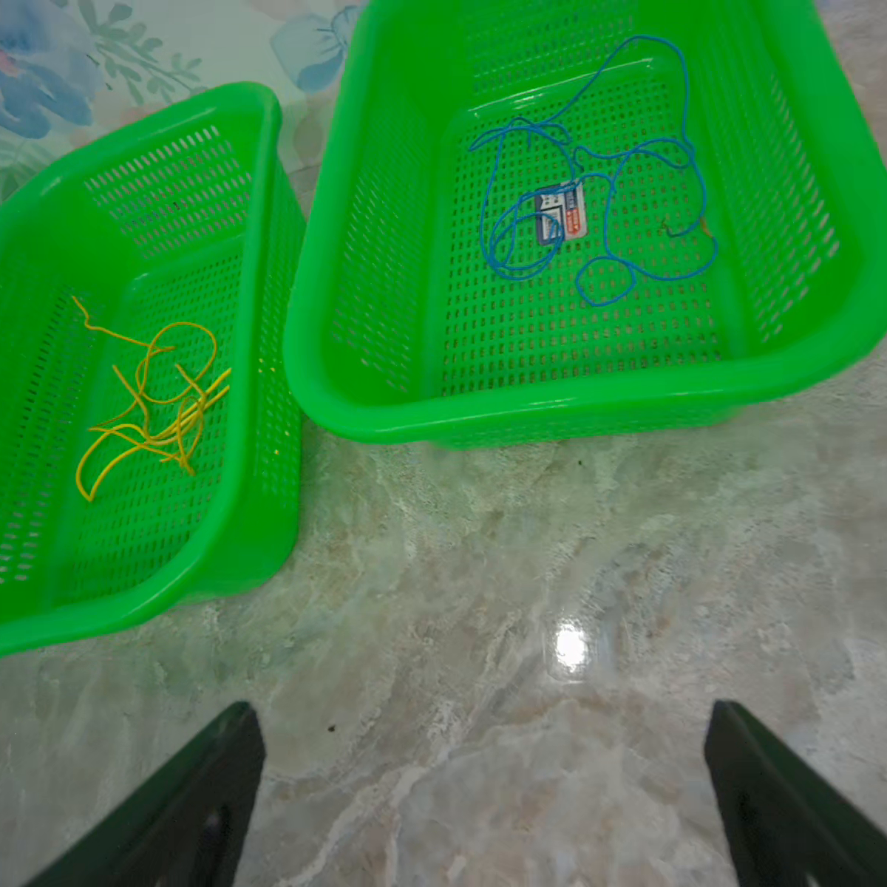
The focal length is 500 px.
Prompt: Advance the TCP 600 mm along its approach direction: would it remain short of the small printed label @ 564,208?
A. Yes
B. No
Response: B

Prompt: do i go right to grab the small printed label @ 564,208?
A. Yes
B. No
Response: A

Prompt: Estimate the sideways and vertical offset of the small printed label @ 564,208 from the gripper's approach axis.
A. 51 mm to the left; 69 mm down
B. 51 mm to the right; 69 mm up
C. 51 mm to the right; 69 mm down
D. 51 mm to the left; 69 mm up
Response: B

